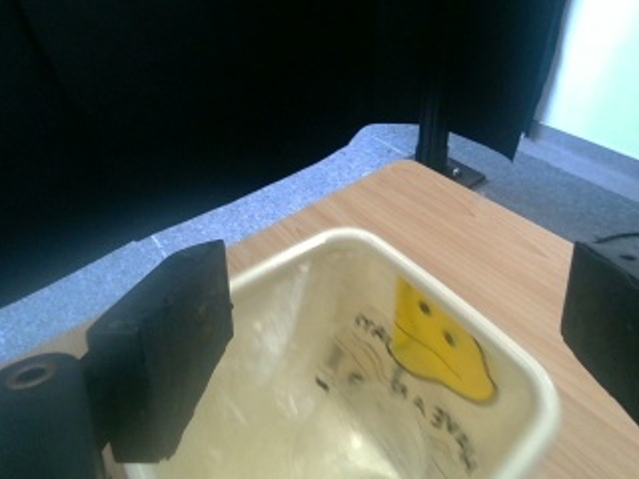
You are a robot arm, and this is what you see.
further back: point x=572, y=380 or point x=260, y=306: point x=572, y=380
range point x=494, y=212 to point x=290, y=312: 33.0 cm
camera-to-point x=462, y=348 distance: 22.0 cm
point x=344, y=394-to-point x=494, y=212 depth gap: 19.2 cm
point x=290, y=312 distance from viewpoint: 26.7 cm
